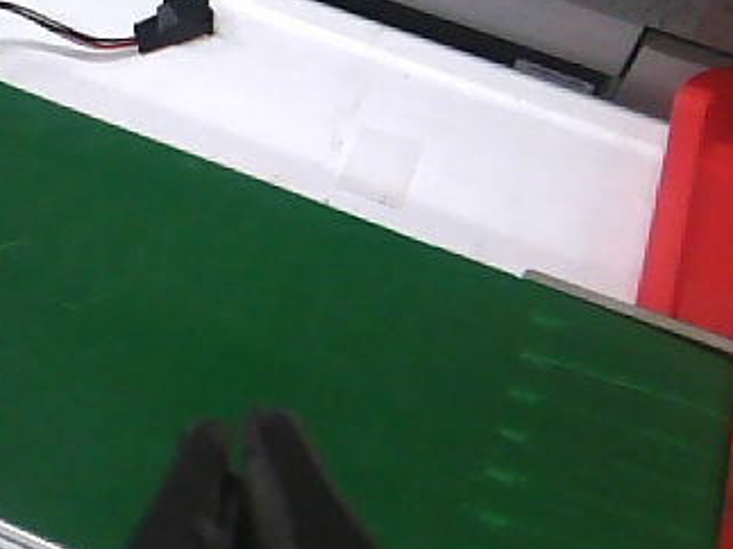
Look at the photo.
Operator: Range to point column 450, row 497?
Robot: About 13.7in
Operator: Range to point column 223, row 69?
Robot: About 20.5in
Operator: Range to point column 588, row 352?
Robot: About 15.2in
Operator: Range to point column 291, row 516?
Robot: About 3.6in
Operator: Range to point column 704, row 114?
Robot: About 20.2in
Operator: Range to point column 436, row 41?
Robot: About 22.4in
